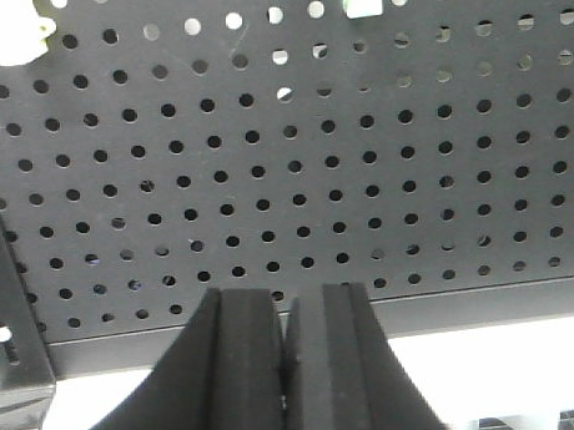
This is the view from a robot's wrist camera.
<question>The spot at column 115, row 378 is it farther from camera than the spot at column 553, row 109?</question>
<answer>yes</answer>
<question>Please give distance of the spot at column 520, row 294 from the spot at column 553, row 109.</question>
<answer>9.1 centimetres</answer>
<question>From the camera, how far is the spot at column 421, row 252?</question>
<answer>28.6 centimetres</answer>
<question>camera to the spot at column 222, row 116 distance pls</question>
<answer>25.3 centimetres</answer>
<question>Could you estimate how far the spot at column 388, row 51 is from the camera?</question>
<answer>24.8 centimetres</answer>
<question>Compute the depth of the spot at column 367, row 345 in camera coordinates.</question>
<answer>9.4 centimetres</answer>
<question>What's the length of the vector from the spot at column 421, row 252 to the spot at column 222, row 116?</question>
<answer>11.1 centimetres</answer>
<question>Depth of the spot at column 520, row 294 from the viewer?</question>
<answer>29.9 centimetres</answer>
